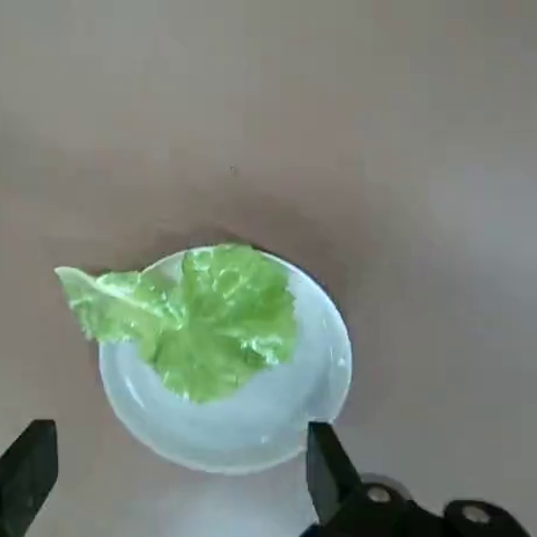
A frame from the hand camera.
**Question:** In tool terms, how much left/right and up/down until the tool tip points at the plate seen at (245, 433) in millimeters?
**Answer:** Right by 35 mm, down by 92 mm

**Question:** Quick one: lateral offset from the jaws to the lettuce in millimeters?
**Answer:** Right by 7 mm

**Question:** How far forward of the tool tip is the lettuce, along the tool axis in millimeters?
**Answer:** 168 mm

